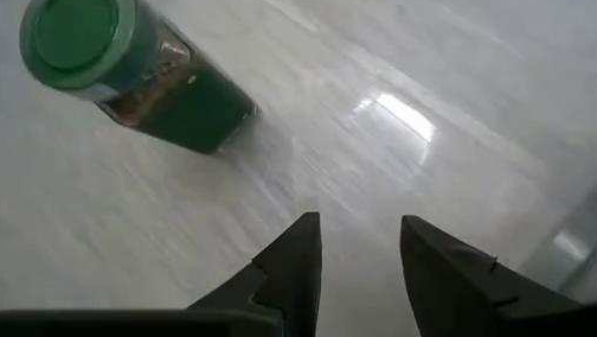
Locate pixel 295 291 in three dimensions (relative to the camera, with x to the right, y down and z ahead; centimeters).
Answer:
(0.0, 2.2, 6.9)

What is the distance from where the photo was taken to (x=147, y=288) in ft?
0.76

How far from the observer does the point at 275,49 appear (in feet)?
0.76

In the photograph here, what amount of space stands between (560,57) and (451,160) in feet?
0.26

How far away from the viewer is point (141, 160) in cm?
24.4

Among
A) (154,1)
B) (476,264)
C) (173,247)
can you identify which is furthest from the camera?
(154,1)

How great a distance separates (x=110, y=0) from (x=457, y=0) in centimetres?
17.6

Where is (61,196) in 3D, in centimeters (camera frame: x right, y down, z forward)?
(-15.2, 1.8, 25.5)

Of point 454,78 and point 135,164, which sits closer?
point 454,78

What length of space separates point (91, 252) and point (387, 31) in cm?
22.3

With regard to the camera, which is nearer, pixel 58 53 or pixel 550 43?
pixel 58 53

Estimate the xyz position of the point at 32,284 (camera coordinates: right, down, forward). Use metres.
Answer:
(-0.167, 0.073, 0.252)

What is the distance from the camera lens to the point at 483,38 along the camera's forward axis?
0.665 feet

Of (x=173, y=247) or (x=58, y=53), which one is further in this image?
(x=173, y=247)

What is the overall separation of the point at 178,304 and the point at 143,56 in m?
0.15

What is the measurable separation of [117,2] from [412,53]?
14.9cm

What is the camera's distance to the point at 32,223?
0.26 metres

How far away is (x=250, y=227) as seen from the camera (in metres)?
0.22

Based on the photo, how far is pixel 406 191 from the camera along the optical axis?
0.664ft

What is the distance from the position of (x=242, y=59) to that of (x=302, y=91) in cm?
4.4

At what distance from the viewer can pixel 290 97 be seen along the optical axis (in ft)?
0.74

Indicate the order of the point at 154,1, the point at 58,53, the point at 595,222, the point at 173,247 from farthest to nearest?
1. the point at 154,1
2. the point at 173,247
3. the point at 595,222
4. the point at 58,53

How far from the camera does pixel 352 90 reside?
0.22m
